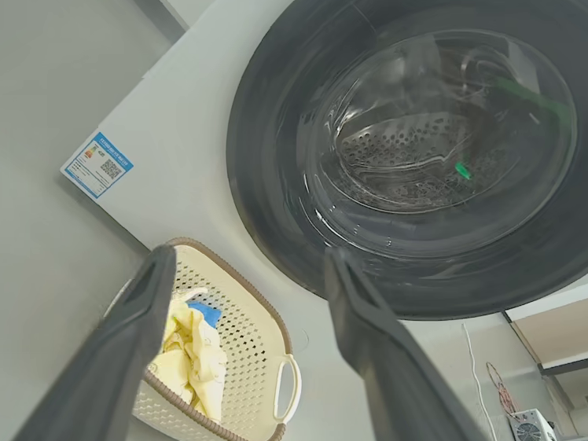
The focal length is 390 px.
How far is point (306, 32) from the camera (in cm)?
38.2
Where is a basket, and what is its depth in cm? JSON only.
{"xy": [251, 325], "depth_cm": 65.1}
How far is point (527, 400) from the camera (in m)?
2.640
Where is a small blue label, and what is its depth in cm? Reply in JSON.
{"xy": [101, 165], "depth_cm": 56.4}
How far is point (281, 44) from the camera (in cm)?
39.4
